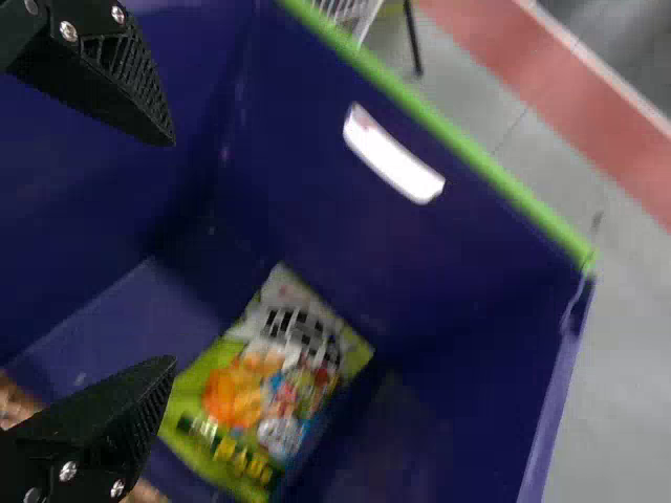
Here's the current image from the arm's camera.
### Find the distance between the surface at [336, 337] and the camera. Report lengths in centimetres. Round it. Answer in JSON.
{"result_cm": 49}

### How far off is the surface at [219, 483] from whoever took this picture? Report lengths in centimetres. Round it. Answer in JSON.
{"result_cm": 40}

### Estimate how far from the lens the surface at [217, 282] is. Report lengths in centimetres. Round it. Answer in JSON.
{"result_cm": 49}

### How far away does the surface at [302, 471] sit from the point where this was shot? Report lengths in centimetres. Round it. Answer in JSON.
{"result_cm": 43}

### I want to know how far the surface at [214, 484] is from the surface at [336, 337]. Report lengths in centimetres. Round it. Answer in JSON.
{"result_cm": 19}

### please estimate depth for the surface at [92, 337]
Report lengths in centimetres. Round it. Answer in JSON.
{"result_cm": 43}

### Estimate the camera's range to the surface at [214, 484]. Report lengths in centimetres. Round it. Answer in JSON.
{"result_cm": 41}

